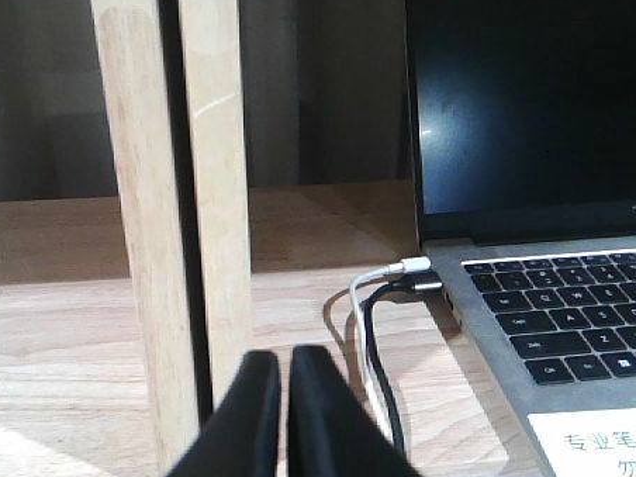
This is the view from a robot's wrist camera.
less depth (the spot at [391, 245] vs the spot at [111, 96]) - the spot at [111, 96]
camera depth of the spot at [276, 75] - 59.6 cm
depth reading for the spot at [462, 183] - 45.1 cm
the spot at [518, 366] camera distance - 34.8 cm
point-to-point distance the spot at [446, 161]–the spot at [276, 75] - 21.0 cm
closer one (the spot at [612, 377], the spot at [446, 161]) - the spot at [612, 377]
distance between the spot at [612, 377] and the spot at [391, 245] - 17.3 cm
